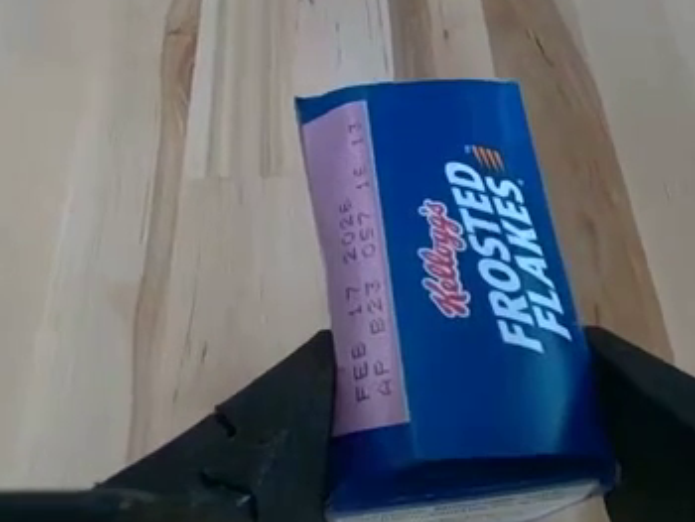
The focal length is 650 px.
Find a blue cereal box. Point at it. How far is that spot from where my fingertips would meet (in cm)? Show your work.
Where the fingertips would meet: at (468, 354), depth: about 10.9 cm
Blue cereal box: at (469, 451), depth: about 8.3 cm
Forward = object depth - fingertip depth = 8.3 - 10.9 = -2.6 cm
Right of the fingertips: about -0.2 cm
Down from the fingertips: about 0.8 cm
Distance = sqrt(forward^2 + right^2 + down^2) = sqrt((-2.6)^2 + (-0.2)^2 + 0.8^2) = 2.7 cm
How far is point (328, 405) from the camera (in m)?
0.088
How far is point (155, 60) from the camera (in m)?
0.286
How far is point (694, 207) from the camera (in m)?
0.251
